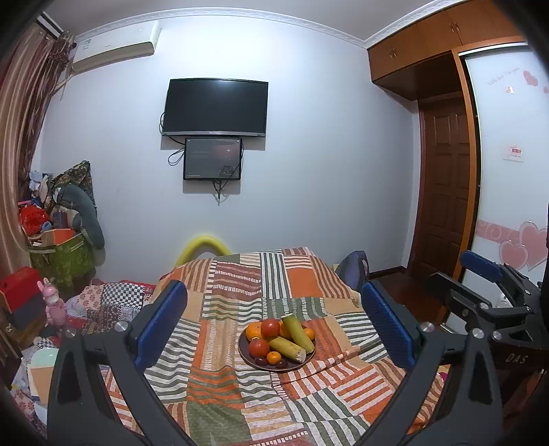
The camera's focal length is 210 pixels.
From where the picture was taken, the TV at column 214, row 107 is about 1.25 m away.
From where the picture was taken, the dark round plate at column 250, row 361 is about 0.40 m away.
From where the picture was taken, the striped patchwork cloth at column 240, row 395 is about 0.30 m away.
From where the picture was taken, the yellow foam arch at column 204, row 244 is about 1.46 m away.
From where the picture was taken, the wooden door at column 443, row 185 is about 1.59 m away.
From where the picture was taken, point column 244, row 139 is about 1.41 m away.
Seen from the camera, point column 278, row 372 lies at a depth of 0.38 m.
